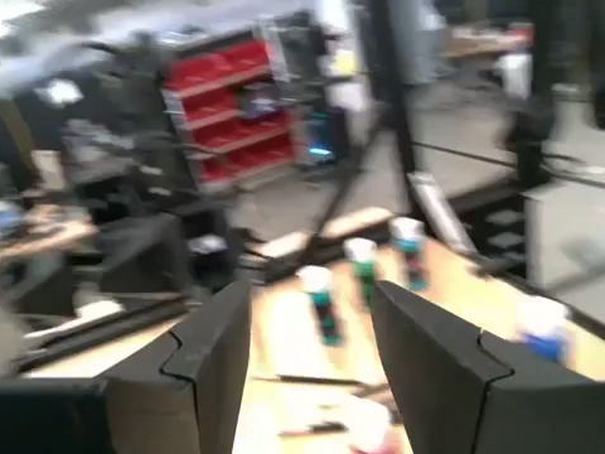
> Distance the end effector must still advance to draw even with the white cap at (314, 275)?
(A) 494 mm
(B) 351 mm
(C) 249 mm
(B)
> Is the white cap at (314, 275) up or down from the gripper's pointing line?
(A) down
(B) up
(A)
